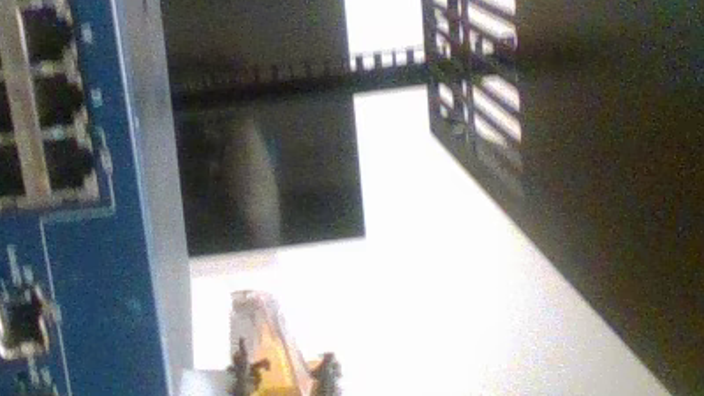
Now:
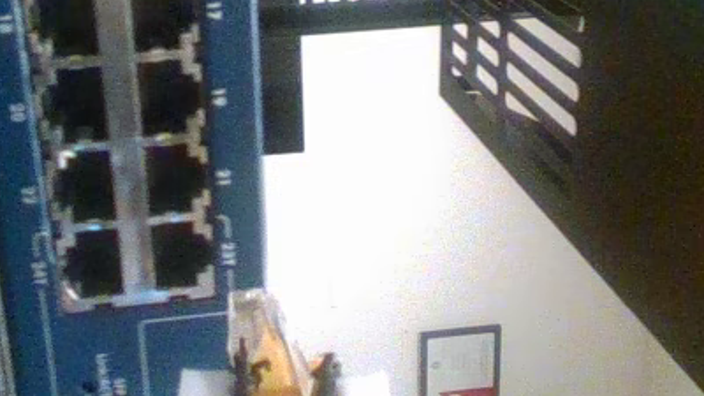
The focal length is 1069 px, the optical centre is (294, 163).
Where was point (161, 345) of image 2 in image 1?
[58, 240]
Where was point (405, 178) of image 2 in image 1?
[471, 257]
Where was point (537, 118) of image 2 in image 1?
[497, 133]
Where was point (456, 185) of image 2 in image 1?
[523, 263]
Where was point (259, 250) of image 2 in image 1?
[129, 161]
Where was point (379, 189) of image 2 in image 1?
[444, 269]
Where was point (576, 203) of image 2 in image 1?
[527, 204]
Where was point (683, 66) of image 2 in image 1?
[582, 59]
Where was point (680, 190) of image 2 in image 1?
[590, 171]
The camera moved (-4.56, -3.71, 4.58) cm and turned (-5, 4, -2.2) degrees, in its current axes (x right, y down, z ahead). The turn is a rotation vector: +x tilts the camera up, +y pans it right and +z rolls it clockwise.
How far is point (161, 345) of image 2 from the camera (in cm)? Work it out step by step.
Match in image 1: (58, 240)
Lens distortion: small
Corrected for the turn = (58, 240) rotated by (5, -4, 2.2) degrees = (-22, 136)
Disparity in y = 136 - 345 = -209 px
Pixels from centre = 136 - 163 = -27 px
Depth = (focal length * move down - pixels from centre * move ahead) / disparity = (1069 * (-3.71) - (-27) * 4.58) / (-209) = (-3965.99 - (-123.66)) / (-209) = -3842.33 / (-209) = 18.4 cm
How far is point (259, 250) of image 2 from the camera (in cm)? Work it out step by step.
Match in image 1: (129, 161)
Lens distortion: small
Corrected for the turn = (129, 161) rotated by (5, -4, 2.2) degrees = (53, 59)
Disparity in x = 53 - 259 = -206 px
Pixels from centre = 53 - 294 = -241 px
Depth = (focal length * move right - pixels from centre * move ahead) / disparity = (1069 * (-4.56) - (-241) * 4.58) / (-206) = (-4874.64 - (-1103.78)) / (-206) = -3770.86 / (-206) = 18.3 cm
